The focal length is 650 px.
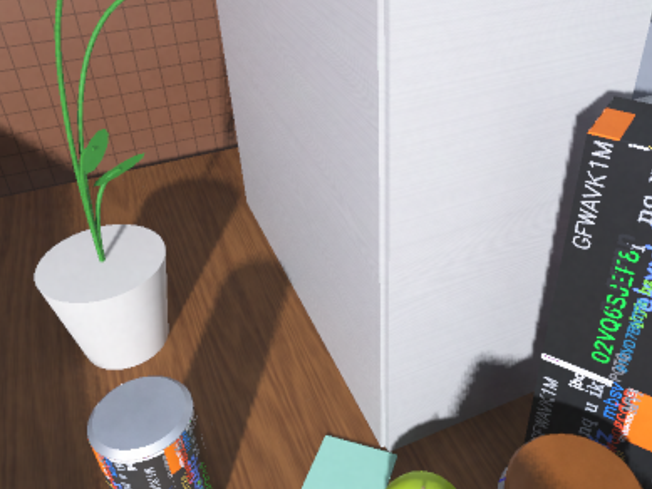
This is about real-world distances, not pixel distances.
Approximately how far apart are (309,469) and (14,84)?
0.643 m

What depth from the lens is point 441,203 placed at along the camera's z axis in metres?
0.400

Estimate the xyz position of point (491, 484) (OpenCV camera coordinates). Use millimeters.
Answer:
(131, 188, 505)

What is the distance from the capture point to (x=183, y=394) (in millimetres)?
442

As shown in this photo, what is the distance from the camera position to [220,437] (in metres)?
0.559

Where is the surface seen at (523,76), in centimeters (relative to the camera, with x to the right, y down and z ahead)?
(11.6, -9.9, 36.7)

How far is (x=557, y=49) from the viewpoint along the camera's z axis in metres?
0.365

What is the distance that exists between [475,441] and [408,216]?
0.792ft

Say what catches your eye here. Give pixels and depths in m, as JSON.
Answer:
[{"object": "can", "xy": [155, 463], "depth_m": 0.417}, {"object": "tile", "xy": [347, 479], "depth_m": 0.516}]

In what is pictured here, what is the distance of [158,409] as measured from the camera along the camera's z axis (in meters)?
0.433

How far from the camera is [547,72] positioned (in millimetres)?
372

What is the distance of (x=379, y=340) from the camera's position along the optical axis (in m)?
0.464

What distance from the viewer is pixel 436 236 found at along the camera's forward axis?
0.415 m

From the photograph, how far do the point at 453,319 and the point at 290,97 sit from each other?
8.43 inches
